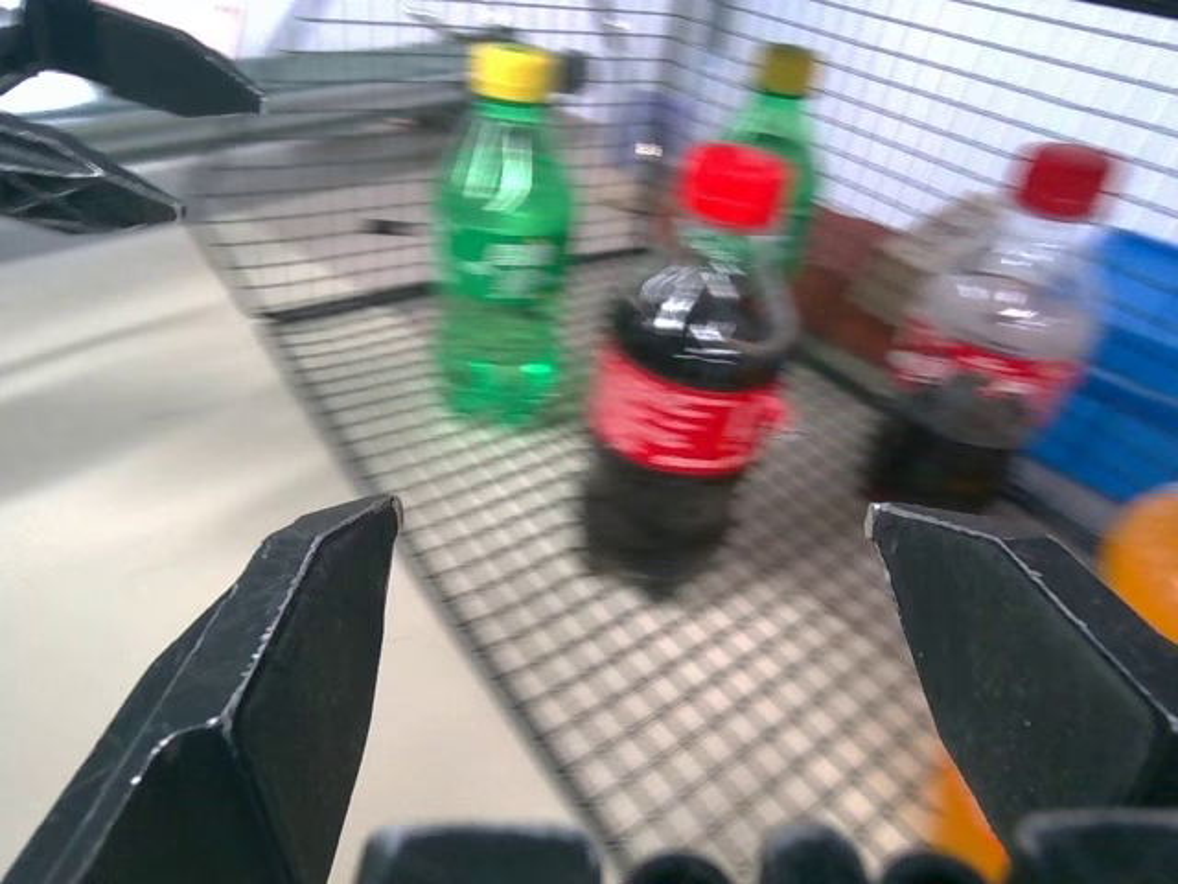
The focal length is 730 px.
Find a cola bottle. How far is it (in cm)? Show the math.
Position in the image: (685, 406)
Edges: (605, 350), (780, 387)
Apparent size = √((780 - 605)² + (387 - 350)²) = 179 px
Actual size ≈ 5.9 cm
Distance = focal length · actual size / apparent size = 730 · 5.9 / 179 = 24.1 cm
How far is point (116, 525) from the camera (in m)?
0.295
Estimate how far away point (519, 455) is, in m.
0.348
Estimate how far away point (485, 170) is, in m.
0.285
